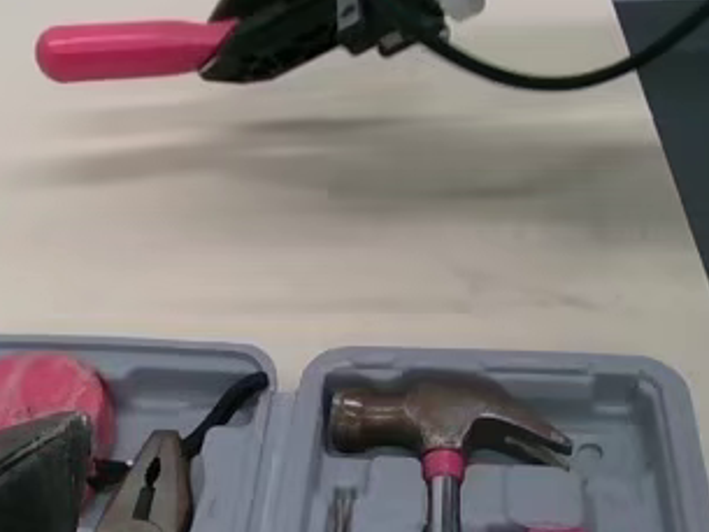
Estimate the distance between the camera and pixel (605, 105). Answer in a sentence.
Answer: As far as I can tell, pixel (605, 105) is 42.0 cm from the camera.
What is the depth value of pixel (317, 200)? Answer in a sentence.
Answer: The camera is separated from pixel (317, 200) by 38.3 cm.
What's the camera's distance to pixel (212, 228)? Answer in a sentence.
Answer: The photo places pixel (212, 228) at a depth of 37.4 cm.
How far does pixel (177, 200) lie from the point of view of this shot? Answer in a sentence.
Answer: As far as I can tell, pixel (177, 200) is 38.7 cm from the camera.
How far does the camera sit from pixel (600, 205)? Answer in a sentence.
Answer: The distance between the lens and pixel (600, 205) is 37.3 cm.
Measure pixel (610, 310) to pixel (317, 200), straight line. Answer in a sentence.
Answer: The direct distance between pixel (610, 310) and pixel (317, 200) works out to 12.6 cm.
